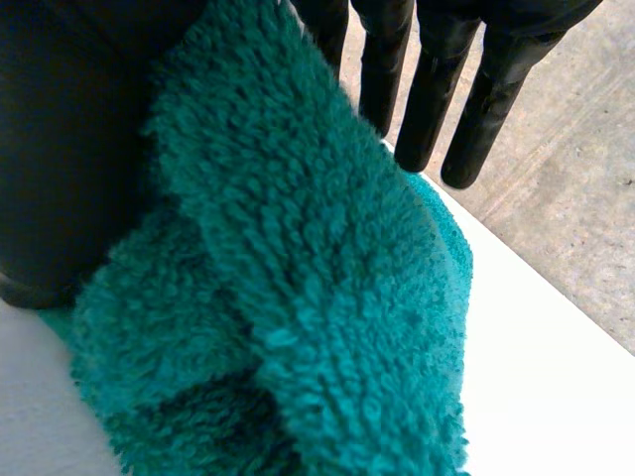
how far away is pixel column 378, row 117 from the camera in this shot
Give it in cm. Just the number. 16
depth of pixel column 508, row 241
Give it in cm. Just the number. 55
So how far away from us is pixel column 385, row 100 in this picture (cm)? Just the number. 15
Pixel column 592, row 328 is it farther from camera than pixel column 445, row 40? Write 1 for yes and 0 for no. 1
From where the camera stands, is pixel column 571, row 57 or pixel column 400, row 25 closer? pixel column 400, row 25
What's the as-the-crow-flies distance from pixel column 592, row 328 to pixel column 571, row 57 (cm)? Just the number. 35
